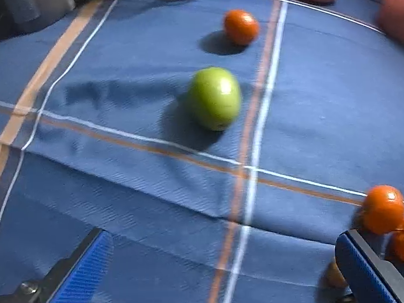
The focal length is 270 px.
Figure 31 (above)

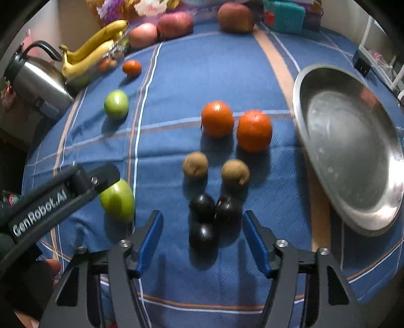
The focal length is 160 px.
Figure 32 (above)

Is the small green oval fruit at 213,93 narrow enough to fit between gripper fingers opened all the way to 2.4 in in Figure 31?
yes

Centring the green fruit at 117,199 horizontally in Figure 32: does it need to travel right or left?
right

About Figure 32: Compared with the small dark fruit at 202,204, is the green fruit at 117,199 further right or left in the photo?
left

